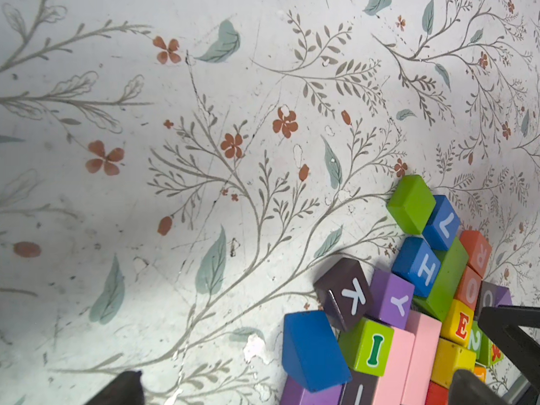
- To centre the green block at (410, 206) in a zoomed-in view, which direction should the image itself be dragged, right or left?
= left
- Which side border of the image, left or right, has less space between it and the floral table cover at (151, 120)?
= left
